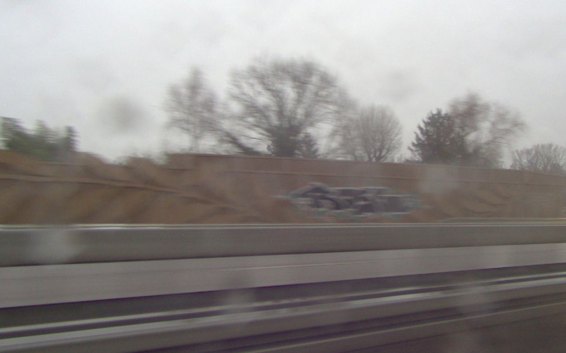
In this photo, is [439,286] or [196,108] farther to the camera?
[196,108]

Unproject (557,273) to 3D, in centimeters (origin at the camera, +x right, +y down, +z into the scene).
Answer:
(279, 95, 484)

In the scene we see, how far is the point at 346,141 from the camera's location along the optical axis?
42.7 meters

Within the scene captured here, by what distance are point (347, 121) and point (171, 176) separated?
26457mm

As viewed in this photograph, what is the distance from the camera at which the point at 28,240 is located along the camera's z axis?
55.6 ft

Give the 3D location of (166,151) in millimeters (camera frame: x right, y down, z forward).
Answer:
(-9582, -1972, 40199)

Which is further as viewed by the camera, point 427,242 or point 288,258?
point 427,242

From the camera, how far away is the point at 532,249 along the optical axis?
5077 millimetres

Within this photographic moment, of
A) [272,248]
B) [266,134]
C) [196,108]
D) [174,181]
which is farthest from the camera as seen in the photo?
[266,134]

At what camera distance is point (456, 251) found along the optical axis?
434 centimetres

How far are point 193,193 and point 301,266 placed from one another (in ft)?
71.9

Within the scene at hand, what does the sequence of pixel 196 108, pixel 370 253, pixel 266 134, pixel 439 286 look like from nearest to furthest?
pixel 370 253 → pixel 439 286 → pixel 196 108 → pixel 266 134

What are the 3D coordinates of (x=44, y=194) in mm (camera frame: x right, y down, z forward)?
(-10794, 806, 22099)

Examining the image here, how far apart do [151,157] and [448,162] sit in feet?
98.3

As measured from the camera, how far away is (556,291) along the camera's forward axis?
182 inches

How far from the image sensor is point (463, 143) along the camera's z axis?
50.3 metres

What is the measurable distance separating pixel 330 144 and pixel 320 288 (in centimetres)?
3875

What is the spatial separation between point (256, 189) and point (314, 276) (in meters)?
22.0

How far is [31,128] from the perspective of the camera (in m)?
52.4

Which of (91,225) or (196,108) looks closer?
(91,225)

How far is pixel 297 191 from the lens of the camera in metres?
26.8

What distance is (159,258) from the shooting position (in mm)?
2840

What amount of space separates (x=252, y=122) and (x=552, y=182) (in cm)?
2484
